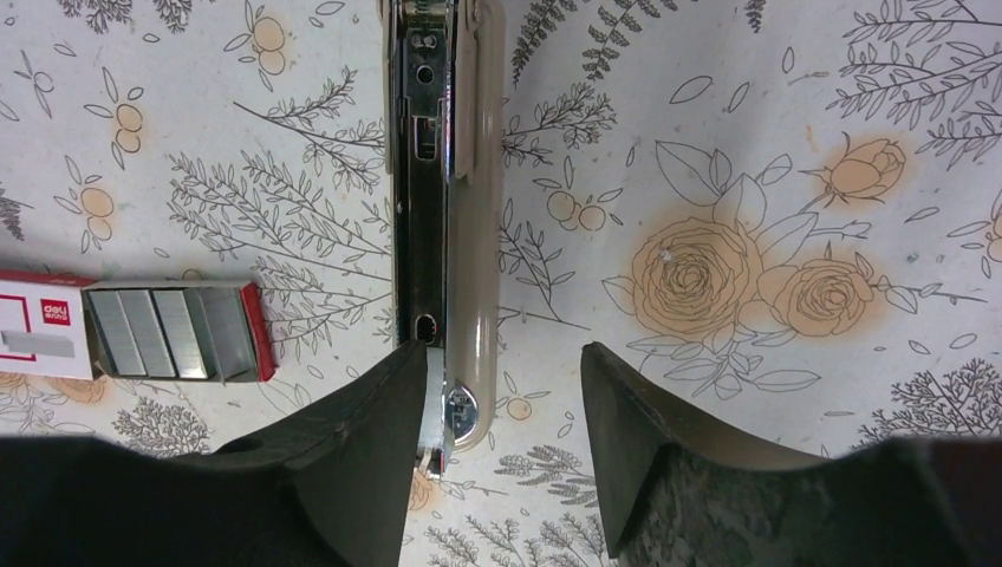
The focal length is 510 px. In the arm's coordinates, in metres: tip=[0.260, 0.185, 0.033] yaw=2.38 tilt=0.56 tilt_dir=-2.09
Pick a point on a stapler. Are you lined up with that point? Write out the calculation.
Stapler: pixel (443, 34)
Spot straight below the gripper: (517, 315)
Offset right in the image ≈ -0.014 m
Offset up in the image ≈ 0.085 m
Image right, in the arm's axes = (cos(yaw), sin(yaw)) = (cos(2.38), sin(2.38)) = (-0.724, 0.690)
Image up, in the arm's axes = (-sin(yaw), cos(yaw)) = (-0.690, -0.724)
Move = offset right · image right + offset up · image up = -0.014 · (-0.724, 0.690) + 0.085 · (-0.690, -0.724) = (-0.049, -0.071) m
Goal = tip + move = (0.260, 0.185) + (-0.049, -0.071) = (0.211, 0.114) m
Length of the move = √((-0.049)² + (-0.071)²) = 0.086 m
Lined up (within 0.02 m)? 0.086 ≥ 0.02, so no
